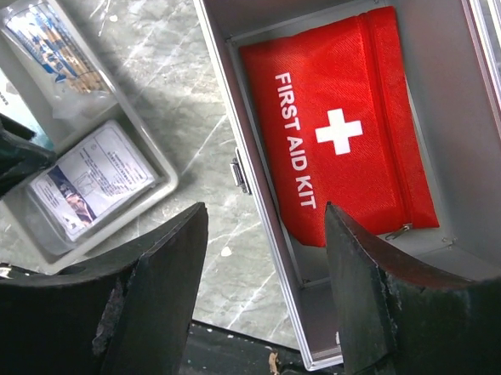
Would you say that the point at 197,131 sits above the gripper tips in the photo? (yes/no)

Yes

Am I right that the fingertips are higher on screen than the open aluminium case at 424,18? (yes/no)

No

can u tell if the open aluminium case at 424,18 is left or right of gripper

Right

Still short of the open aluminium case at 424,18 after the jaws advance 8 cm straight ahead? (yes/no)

Yes

